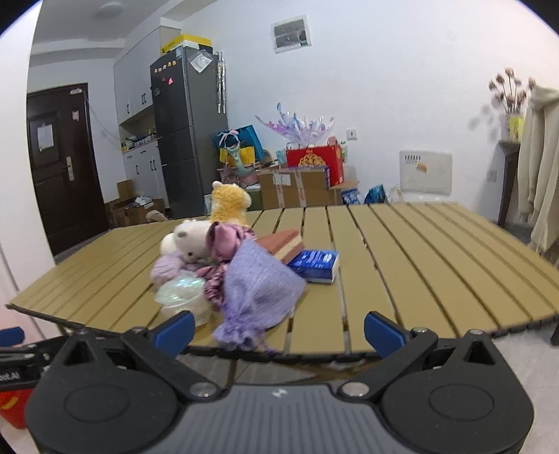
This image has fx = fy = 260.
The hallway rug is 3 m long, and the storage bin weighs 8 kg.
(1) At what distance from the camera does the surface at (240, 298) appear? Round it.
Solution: In this image, the depth of the surface at (240, 298) is roughly 26 cm.
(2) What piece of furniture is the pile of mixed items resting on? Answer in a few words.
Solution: A wooden slatted table
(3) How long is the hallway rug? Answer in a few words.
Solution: 3 m
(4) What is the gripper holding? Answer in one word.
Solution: Nothing
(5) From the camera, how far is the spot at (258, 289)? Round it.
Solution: From the viewpoint of this photo, the spot at (258, 289) is 26 cm away.
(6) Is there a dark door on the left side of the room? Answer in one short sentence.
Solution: Yes, there is a dark door on the left.
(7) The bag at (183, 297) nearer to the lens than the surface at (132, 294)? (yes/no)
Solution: Yes
